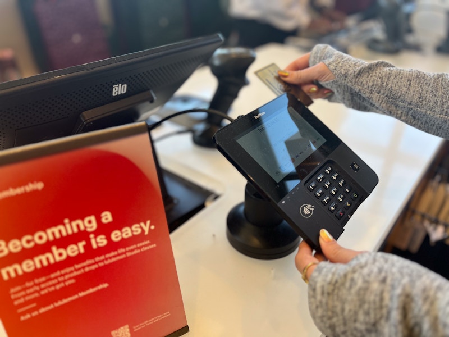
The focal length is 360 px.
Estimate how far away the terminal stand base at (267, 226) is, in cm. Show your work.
Edges: (233, 206), (282, 257)
Real size: about 12.4 cm
Size in pixels = sqrt((282 - 233)^2 + (257 - 206)^2) = 71 px
Depth = focal length * real size / size in pixels = 360 * 12.4 / 71 = 62.9 cm
